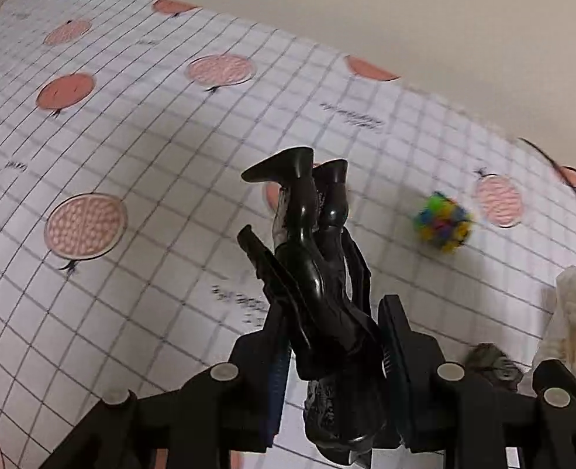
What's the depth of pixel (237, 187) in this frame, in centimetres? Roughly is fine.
28 centimetres from the camera.
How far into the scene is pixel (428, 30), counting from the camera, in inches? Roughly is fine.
Pixel (428, 30) sits about 14 inches away.
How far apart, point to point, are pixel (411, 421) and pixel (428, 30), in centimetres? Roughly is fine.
The distance is about 44 centimetres.
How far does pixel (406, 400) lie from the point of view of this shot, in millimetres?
Approximately 74 millimetres.
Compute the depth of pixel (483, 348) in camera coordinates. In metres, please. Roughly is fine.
Somewhere near 0.23 metres.
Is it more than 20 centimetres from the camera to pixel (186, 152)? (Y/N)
Y
